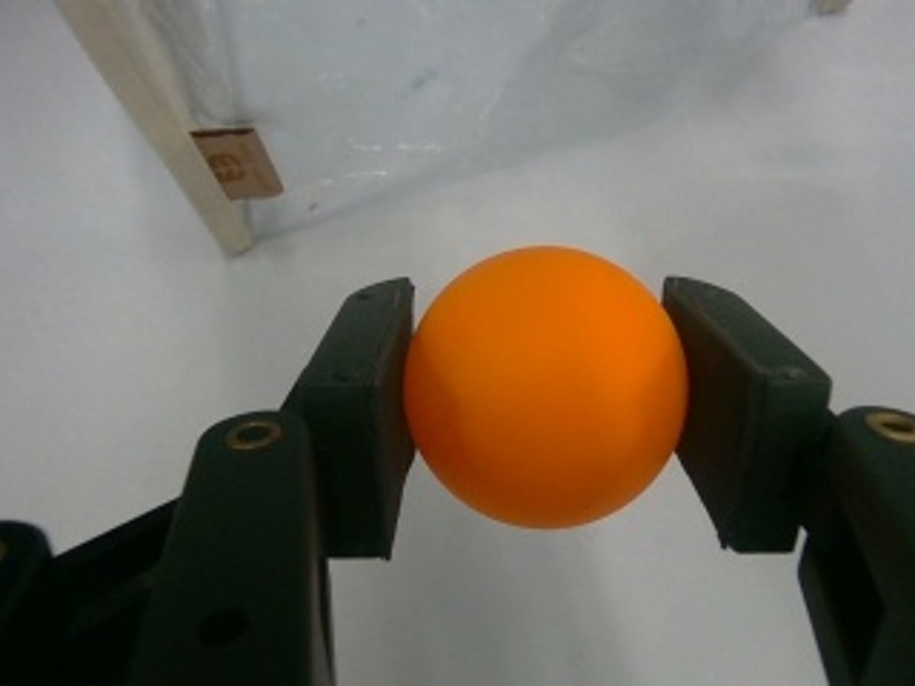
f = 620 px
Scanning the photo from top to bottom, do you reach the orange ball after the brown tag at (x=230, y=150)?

yes

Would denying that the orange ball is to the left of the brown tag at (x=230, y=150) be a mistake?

no

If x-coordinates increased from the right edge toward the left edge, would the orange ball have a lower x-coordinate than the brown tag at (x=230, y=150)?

yes

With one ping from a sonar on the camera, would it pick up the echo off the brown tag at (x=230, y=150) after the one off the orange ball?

yes

